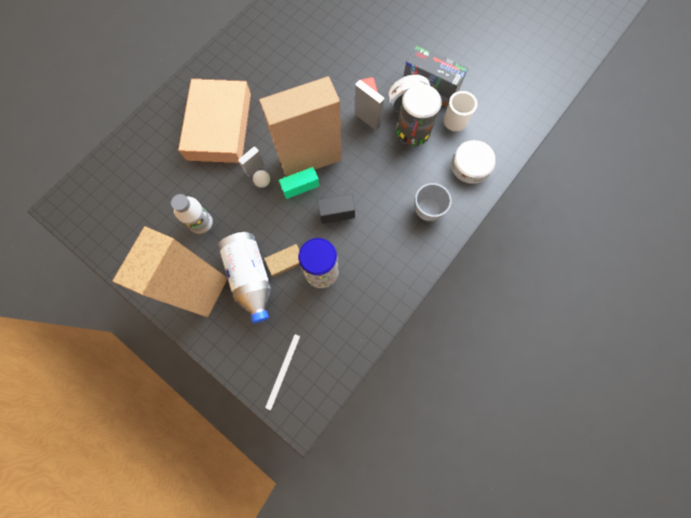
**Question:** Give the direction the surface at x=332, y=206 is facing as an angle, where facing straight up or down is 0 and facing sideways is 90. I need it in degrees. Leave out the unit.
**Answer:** 0

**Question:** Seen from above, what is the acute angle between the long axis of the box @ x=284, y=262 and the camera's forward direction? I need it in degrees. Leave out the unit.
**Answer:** 65

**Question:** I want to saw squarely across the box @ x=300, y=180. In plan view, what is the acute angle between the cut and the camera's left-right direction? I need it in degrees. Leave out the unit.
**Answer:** 68

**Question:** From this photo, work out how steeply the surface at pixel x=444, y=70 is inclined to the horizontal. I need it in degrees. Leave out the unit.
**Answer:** 0

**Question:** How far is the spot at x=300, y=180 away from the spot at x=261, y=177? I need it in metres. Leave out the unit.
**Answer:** 0.080

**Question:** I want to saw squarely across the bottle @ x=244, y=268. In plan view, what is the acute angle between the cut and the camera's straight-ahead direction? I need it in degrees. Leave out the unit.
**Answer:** 70

